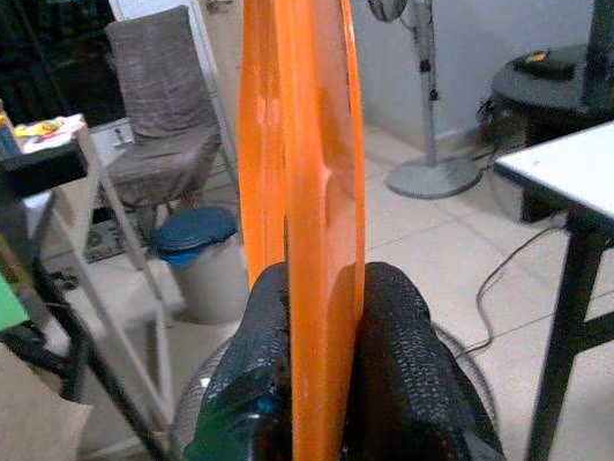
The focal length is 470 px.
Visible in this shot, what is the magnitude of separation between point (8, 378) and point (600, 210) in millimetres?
497

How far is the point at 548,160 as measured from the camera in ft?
1.507

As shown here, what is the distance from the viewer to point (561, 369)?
1.803 feet

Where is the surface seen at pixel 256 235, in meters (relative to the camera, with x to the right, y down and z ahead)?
(-0.019, 0.002, 0.181)

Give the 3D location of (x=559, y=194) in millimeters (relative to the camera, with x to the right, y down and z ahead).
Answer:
(216, -30, 410)

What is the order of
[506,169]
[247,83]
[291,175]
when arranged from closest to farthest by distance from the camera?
1. [291,175]
2. [247,83]
3. [506,169]

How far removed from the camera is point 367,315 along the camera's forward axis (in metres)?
0.072

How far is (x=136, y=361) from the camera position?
0.893m

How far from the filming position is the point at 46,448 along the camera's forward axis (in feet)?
1.312

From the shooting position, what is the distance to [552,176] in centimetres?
43.0

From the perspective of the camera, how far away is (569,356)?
1.763ft

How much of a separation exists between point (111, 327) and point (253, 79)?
79.7 cm

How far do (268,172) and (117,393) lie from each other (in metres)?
0.789

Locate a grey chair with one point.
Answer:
(158, 119)

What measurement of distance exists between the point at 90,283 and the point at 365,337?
832 mm

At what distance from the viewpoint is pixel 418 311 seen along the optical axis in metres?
0.074

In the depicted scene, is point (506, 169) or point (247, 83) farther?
point (506, 169)

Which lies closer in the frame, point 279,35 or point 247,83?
point 279,35
